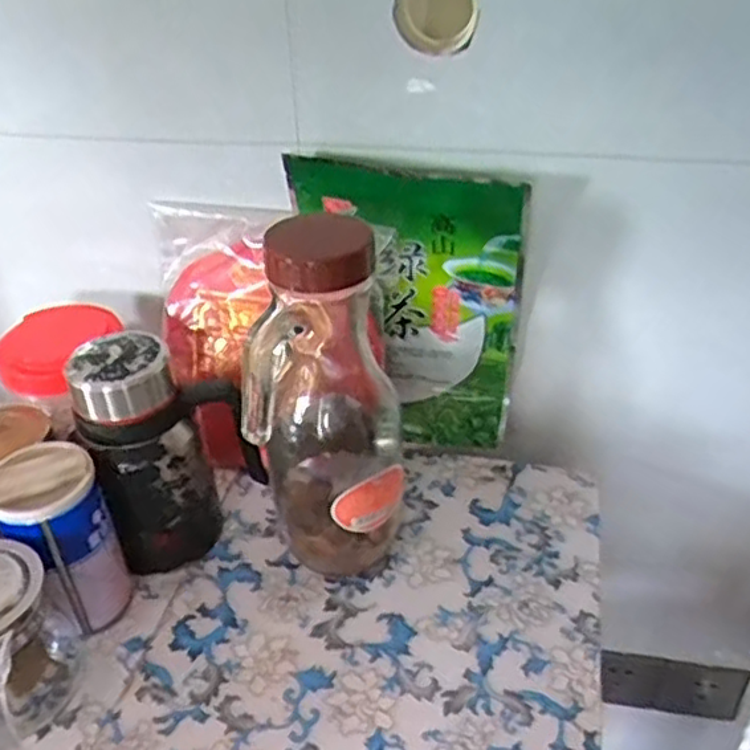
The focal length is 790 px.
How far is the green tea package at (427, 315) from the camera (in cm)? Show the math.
Opposite edges: (410, 168), (410, 442)
True size ≈ 21.6 cm
Size in the image = 442 - 168 = 274 px
Distance = focal length × true size / size in the image = 790 × 21.6 / 274 = 62.3 cm
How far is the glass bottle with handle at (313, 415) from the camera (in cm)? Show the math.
Opposite edges: (306, 213), (332, 575)
True size ≈ 24.2 cm
Size in the image = √((332 - 306)² + (575 - 213)²) = 363 px
Distance = focal length × true size / size in the image = 790 × 24.2 / 363 = 52.7 cm
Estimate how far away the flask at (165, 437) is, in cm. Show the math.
Opposite edges: (112, 332), (202, 558)
True size ≈ 17.2 cm
Size in the image = √((202 - 112)² + (558 - 332)²) = 243 px
Distance = focal length × true size / size in the image = 790 × 17.2 / 243 = 55.9 cm
